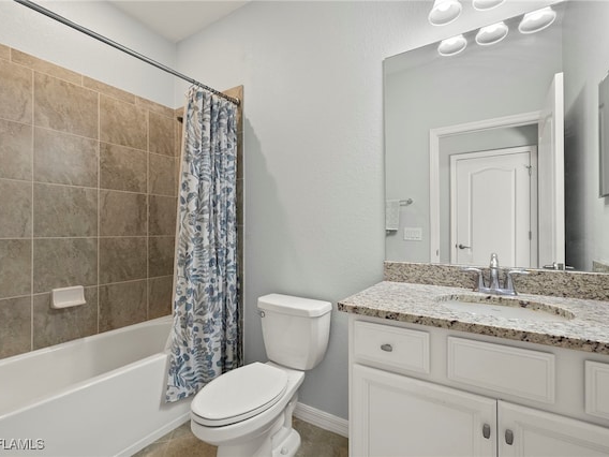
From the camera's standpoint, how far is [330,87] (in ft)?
5.63

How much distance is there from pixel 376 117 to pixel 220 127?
0.98 m

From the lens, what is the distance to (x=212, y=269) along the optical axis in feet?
6.07

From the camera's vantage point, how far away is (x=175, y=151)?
2564 millimetres

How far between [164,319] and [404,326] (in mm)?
1990

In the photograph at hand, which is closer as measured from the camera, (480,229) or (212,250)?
(480,229)

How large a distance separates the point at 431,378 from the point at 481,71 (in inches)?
51.7

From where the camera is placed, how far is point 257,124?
6.64 feet

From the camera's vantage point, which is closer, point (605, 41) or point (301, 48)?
point (605, 41)

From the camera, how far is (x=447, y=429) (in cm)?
92

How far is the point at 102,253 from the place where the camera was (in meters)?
2.08

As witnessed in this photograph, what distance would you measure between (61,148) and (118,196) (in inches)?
16.8

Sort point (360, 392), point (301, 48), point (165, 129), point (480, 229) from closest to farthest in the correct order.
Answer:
point (360, 392) < point (480, 229) < point (301, 48) < point (165, 129)

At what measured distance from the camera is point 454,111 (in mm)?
1392

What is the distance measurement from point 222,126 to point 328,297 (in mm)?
1257

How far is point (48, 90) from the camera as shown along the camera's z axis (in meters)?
1.83

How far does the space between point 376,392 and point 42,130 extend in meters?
2.27

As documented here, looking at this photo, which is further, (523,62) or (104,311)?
(104,311)

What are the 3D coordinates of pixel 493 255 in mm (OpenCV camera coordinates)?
(842, 122, 1295)

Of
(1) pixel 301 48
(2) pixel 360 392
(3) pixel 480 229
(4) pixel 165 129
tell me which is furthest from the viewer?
(4) pixel 165 129

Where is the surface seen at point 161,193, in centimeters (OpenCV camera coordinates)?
(-116, -28, 245)

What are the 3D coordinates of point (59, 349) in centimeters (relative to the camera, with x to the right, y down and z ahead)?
(-145, 72, 181)

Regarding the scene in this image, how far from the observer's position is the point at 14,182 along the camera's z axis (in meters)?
1.70
